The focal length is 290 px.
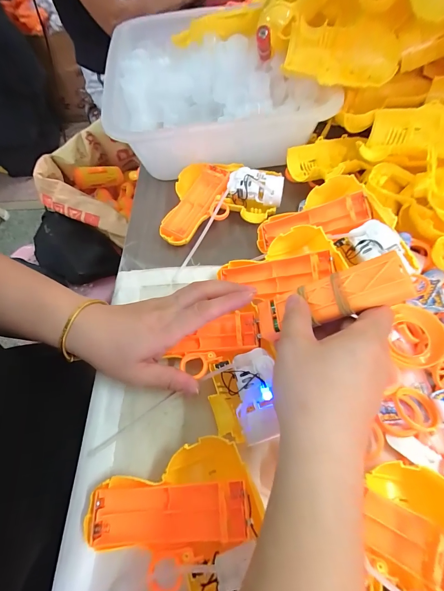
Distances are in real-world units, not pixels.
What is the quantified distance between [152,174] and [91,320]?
0.859 feet

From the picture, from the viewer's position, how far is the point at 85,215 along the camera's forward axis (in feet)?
2.244

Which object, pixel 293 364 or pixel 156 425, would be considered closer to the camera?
pixel 293 364

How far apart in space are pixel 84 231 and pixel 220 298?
60.5 cm

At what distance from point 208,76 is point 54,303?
1.308ft

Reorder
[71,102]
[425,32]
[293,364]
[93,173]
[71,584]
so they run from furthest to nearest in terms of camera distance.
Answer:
[71,102], [93,173], [425,32], [71,584], [293,364]

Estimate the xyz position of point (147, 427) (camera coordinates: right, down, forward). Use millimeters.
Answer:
(-64, 113, 249)

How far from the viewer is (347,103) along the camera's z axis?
40.5 centimetres

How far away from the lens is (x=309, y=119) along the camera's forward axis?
340 mm

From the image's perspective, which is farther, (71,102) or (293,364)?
(71,102)

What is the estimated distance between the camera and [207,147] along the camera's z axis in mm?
363

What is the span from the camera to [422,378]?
25.6 cm

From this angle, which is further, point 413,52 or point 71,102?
point 71,102

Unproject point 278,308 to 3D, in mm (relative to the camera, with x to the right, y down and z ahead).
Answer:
(45, 10, 234)

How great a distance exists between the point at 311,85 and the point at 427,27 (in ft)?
0.414

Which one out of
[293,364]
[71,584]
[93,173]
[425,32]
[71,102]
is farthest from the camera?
[71,102]

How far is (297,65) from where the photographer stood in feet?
1.201

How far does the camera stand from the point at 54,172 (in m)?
0.781

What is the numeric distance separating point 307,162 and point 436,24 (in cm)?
18.0

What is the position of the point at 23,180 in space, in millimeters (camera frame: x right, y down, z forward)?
(-1120, -649, 1644)

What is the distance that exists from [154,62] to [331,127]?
0.287m

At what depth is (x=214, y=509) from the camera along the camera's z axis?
0.199 metres

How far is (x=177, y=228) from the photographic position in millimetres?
353
